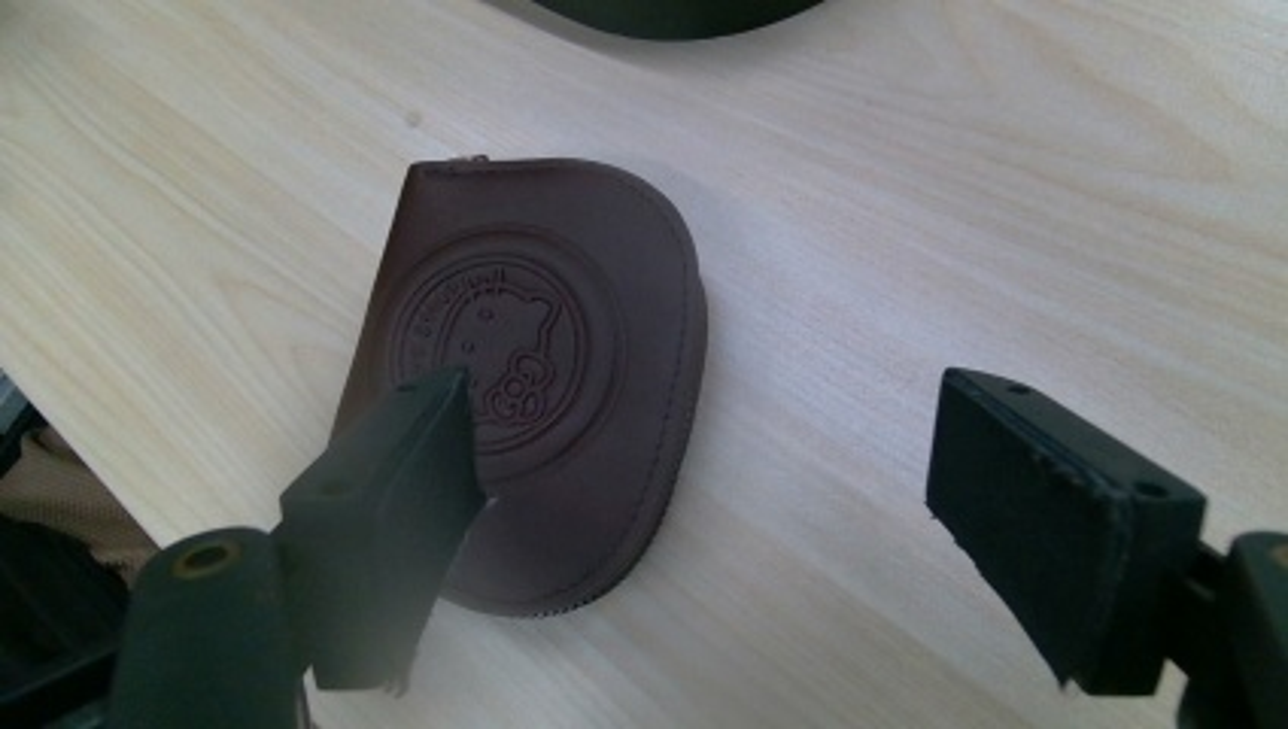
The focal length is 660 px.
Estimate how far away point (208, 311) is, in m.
0.214
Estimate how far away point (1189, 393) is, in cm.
14.6
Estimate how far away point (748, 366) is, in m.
0.170
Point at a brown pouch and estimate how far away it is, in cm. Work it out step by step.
Location: (539, 287)
Endpoints: (465, 602), (584, 162)
Size in the image = sqrt((584 - 465)**2 + (602 - 162)**2) = 456 px
True size ~ 10.7 cm
Depth = focal length * true size / size in the image = 660 * 10.7 / 456 = 15.5 cm
